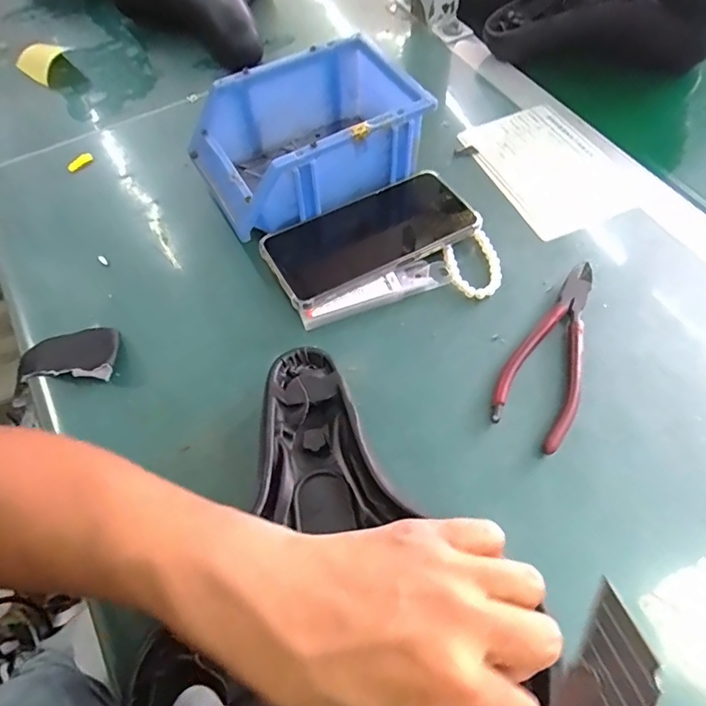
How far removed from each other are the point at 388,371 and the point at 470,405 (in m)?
0.06

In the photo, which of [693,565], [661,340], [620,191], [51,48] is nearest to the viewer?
[693,565]

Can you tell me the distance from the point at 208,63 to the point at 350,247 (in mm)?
297

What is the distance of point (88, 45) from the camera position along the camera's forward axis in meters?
0.61

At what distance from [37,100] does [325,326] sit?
0.47m

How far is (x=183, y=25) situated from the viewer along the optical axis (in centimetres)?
57.3

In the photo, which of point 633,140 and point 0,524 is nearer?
point 0,524

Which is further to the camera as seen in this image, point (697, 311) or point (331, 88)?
point (331, 88)

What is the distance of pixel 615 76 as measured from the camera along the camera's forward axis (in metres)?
0.57

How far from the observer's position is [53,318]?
378 millimetres

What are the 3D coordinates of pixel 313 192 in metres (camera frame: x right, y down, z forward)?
(-0.031, -0.126, 0.391)

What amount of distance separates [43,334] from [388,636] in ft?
1.10

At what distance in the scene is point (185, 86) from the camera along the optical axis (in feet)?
1.77

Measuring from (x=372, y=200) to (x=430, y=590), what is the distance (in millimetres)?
331

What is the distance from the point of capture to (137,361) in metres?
0.38

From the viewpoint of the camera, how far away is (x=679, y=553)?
29.3 cm

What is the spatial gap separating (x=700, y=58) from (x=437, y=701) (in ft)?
2.22

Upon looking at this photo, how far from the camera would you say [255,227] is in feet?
1.29

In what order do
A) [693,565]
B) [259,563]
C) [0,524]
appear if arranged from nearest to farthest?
[259,563] < [0,524] < [693,565]

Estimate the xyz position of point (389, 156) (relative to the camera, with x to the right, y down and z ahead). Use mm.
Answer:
(30, -162, 409)

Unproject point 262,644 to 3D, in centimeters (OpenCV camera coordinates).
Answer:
(-3.0, 9.8, 16.7)

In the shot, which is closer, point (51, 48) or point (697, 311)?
point (697, 311)

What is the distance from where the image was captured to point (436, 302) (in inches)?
15.12
